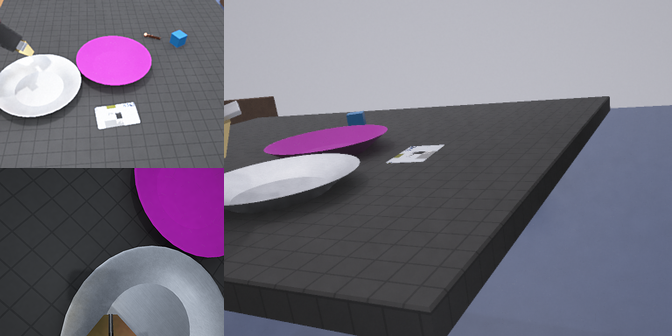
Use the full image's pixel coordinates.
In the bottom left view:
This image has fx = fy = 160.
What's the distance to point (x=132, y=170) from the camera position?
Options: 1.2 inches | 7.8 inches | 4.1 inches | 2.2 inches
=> 7.8 inches
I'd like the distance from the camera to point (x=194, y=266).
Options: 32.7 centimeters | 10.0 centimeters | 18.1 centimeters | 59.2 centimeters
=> 18.1 centimeters
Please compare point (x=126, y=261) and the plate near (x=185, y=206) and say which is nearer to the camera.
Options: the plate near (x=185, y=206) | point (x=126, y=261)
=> point (x=126, y=261)
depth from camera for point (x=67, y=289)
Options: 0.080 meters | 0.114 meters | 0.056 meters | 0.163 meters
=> 0.163 meters
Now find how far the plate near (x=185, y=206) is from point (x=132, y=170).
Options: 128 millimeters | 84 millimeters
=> 84 millimeters
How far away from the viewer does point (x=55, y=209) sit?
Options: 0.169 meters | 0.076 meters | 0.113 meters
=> 0.169 meters
